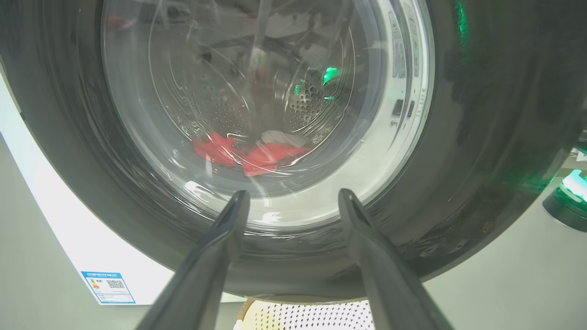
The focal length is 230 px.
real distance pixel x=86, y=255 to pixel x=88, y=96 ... 27.5 centimeters
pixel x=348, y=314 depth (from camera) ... 42.5 centimeters
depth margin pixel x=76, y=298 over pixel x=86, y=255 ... 8.1 centimeters
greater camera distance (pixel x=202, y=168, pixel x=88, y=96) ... Pixel x=202, y=168
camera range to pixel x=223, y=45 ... 27.2 centimeters
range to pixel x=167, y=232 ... 27.6 centimeters
